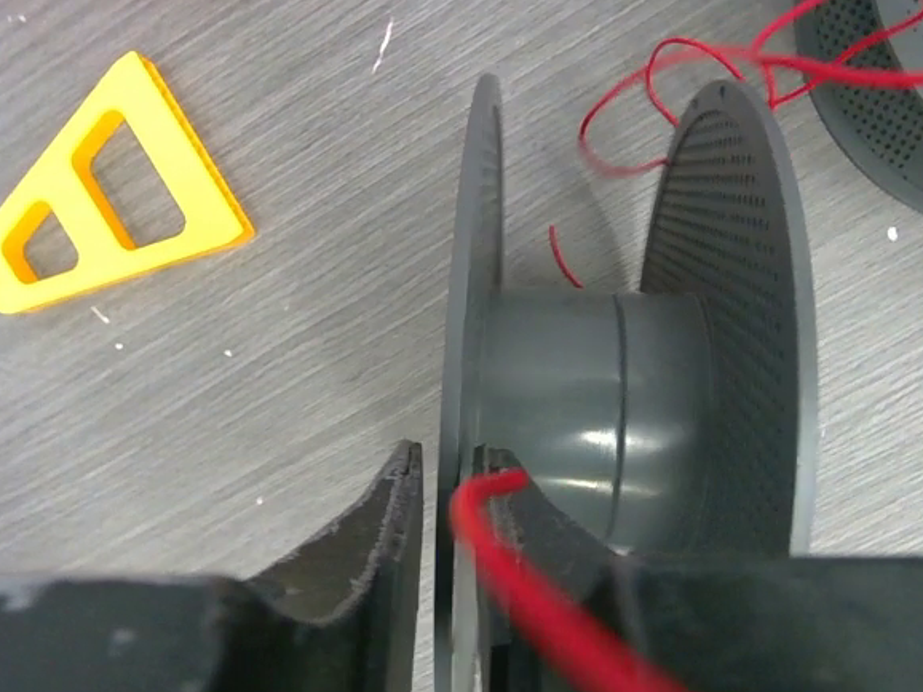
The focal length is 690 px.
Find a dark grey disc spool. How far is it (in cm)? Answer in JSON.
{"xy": [642, 393], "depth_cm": 18.9}
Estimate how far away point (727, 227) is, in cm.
17.6
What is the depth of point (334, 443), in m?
0.330
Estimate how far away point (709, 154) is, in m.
0.188
